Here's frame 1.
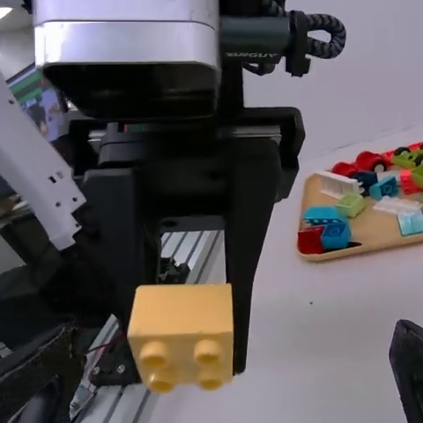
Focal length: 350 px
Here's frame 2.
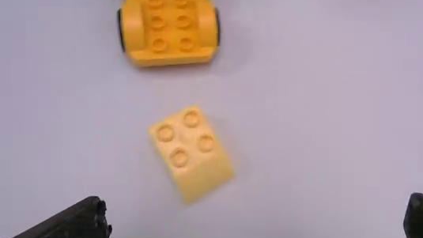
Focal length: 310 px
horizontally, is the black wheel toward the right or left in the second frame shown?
left
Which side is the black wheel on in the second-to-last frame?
right
